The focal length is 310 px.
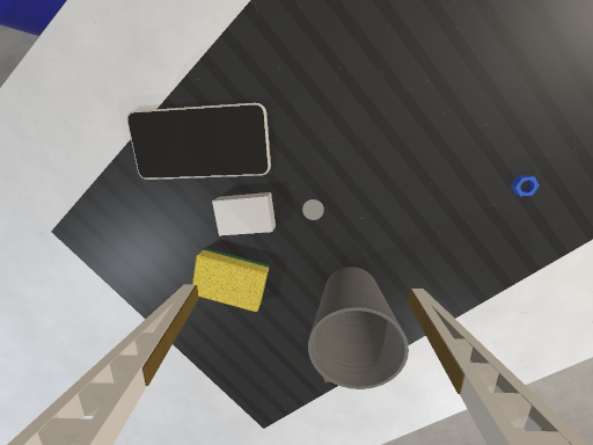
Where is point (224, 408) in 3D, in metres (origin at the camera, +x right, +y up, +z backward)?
(-0.111, -0.284, -0.471)

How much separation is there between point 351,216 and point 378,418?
308 mm

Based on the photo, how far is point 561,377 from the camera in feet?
3.868

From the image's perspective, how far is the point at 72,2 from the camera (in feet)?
1.042

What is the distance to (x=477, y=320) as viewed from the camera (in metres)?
0.377

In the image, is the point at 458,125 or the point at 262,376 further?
the point at 262,376

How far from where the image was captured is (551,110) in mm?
298

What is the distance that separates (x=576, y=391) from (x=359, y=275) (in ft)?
4.733

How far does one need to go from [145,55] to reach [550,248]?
0.486 meters

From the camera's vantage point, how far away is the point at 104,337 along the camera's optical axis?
45.4 cm

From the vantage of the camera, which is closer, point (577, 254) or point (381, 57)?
point (381, 57)

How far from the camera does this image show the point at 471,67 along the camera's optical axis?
295 mm

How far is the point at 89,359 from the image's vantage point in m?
0.471

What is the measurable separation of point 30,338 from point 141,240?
271 mm

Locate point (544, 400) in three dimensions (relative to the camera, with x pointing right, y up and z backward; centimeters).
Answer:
(98.4, -70.4, -121.9)

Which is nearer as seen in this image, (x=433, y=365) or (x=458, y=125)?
(x=458, y=125)

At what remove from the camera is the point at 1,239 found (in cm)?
42.0
